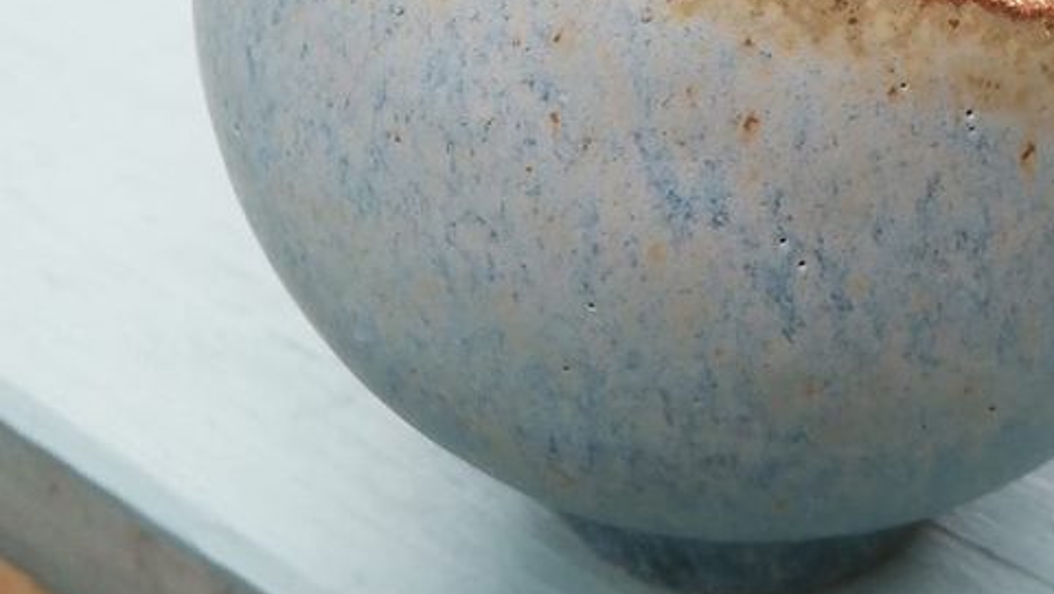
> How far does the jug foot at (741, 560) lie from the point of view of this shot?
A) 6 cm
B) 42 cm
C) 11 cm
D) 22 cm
B
